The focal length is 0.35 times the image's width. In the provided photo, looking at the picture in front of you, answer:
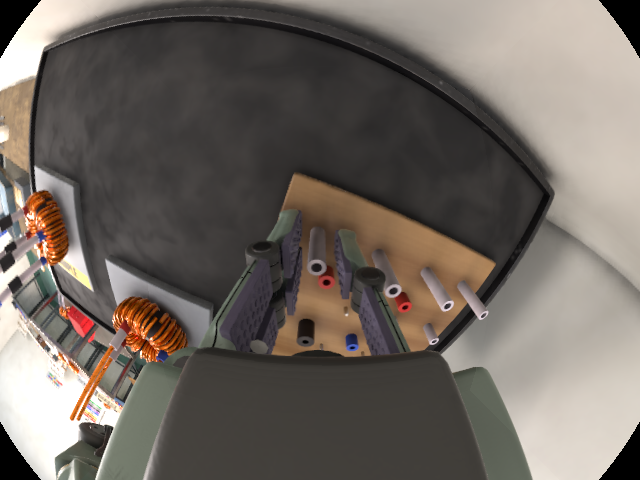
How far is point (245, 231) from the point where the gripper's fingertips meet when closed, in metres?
0.069

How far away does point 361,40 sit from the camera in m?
0.096

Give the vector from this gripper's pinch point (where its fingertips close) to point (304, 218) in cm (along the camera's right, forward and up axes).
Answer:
(-1.0, 2.1, 2.4)

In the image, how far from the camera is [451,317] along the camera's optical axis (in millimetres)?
204

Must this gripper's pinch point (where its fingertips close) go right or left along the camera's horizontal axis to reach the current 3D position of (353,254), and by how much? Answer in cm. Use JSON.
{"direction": "right", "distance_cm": 1.9}

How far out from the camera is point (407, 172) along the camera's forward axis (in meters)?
0.146

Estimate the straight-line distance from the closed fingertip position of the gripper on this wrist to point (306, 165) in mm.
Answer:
61

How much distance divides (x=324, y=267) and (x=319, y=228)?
0.041 m

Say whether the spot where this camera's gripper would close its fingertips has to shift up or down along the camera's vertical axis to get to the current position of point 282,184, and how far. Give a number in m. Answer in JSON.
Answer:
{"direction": "up", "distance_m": 0.048}

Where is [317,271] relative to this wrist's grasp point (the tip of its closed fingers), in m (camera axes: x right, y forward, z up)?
(0.000, -0.011, -0.008)

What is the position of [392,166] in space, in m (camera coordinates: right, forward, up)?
(0.051, 0.144, 0.052)

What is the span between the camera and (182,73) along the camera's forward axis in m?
0.108

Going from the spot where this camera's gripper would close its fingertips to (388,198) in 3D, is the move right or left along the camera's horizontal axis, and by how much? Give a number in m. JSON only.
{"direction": "right", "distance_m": 0.051}

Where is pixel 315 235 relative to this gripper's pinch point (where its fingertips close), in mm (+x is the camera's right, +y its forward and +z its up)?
(-2, 11, 12)

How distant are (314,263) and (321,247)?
1.0 centimetres

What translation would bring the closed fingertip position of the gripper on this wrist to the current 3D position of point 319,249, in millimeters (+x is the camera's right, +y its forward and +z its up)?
(1, -5, 3)

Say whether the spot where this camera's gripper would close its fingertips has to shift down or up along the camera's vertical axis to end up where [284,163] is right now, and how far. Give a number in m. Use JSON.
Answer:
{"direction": "up", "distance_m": 0.061}

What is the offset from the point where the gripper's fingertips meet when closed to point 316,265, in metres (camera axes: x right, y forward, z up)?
(-0.001, -0.005, -0.006)

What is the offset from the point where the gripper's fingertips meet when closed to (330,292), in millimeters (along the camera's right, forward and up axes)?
(10, 52, -36)
